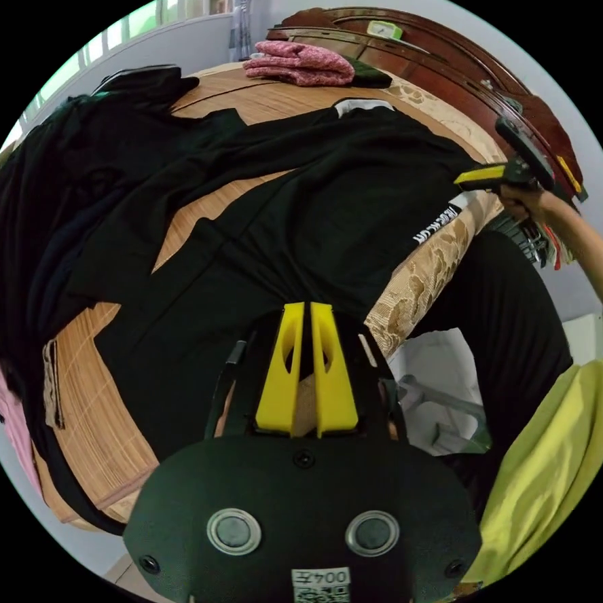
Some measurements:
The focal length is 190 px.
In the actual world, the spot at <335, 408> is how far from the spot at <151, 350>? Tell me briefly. 28.8 cm or so.
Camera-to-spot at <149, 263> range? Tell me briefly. Its depth is about 25.8 cm.
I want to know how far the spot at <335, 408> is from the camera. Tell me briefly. About 6.5 cm.
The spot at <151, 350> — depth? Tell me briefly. It's about 22.9 cm away.
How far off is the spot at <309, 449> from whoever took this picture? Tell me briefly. It's 4.7 cm away.
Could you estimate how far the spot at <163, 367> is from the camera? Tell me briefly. It's about 22.3 cm away.
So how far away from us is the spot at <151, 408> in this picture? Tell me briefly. Somewhere near 20.0 cm.
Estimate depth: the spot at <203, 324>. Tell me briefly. 24.6 cm, roughly.
